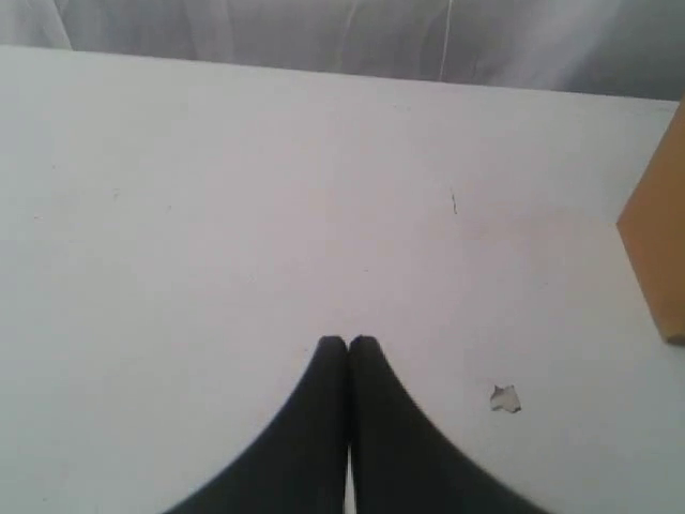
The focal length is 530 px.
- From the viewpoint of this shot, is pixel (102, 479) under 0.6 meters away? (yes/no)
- yes
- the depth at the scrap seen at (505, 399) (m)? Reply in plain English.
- Along the camera's viewing axis, the scrap seen at (505, 399) is 0.367 meters out.
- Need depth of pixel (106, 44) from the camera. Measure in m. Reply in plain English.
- Relative to the camera, pixel (106, 44) sits at a depth of 0.842 meters.
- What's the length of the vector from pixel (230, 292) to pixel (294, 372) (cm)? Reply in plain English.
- The straight-line distance between pixel (230, 292) and pixel (294, 372) is 9.0 centimeters.
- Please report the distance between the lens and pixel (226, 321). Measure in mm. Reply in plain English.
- From the lens, pixel (226, 321) is about 399 millimeters away.
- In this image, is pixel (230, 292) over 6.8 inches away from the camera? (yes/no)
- yes
